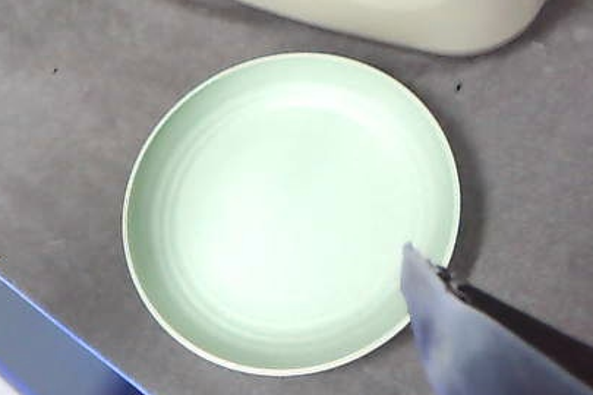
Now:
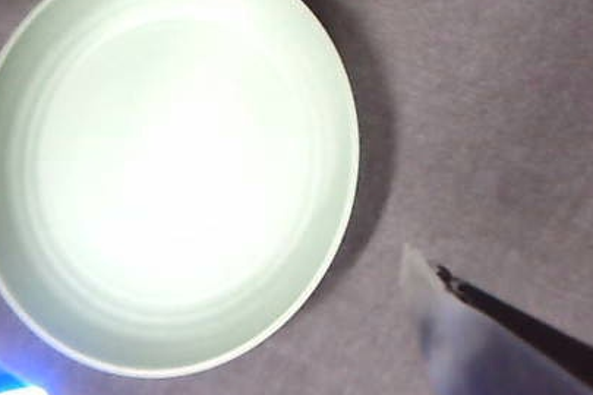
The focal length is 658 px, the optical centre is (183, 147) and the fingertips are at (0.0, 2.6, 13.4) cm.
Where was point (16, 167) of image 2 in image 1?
[161, 205]
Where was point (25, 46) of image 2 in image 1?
[181, 114]
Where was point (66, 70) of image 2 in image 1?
[212, 137]
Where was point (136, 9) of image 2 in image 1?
[276, 97]
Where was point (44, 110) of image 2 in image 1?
[189, 165]
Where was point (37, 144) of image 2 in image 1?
[179, 189]
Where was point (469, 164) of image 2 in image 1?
[545, 238]
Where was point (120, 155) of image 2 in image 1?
[249, 205]
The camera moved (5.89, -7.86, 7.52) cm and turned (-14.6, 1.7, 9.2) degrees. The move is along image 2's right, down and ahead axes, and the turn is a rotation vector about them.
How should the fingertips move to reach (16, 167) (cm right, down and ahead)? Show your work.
In image 1: (161, 205)
Lens distortion: small
With the camera's turn undone = (161, 205) rotated by (14.6, -1.7, -9.2) degrees = (137, 41)
Shift in y = 41 - 167 = -126 px
Pixels from centre = 41 - 147 = -106 px
Depth = (focal length * move down - pixels from centre * move ahead) / shift = (658 * (-7.86) - (-106) * 7.52) / (-126) = (-5171.88 - (-797.12)) / (-126) = -4374.76 / (-126) = 34.7 cm
Right of the camera = (x - centre x) * depth / focal length = (16 - 183) * 34.7 / 658 = -8.8 cm
Down from the camera = (y - centre y) * depth / focal length = (167 - 147) * 34.7 / 658 = 1.1 cm
From the fingertips = (right, down, depth) - fingertips = (-8.8, 1.1, 34.7) - (0.0, 2.6, 13.4) = (-8.8, -1.5, 21.3) cm
Would the fingertips close on that exact spot? no
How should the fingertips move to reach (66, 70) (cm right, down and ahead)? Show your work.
In image 1: (212, 137)
Lens distortion: small
With the camera's turn undone = (212, 137) rotated by (14.6, -1.7, -9.2) degrees = (177, -37)
Shift in x = 177 - 66 = 111 px
Pixels from centre = 177 - 183 = -6 px
Depth = (focal length * move right - pixels from centre * move ahead) / shift = (658 * 5.89 - (-6) * 7.52) / 111 = (3875.62 - (-45.12)) / 111 = 3920.74 / 111 = 35.3 cm
Right of the camera = (x - centre x) * depth / focal length = (66 - 183) * 35.3 / 658 = -6.3 cm
Down from the camera = (y - centre y) * depth / focal length = (70 - 147) * 35.3 / 658 = -4.1 cm
From the fingertips = (right, down, depth) - fingertips = (-6.3, -4.1, 35.3) - (0.0, 2.6, 13.4) = (-6.3, -6.7, 21.9) cm
Would the fingertips close on that exact spot? no
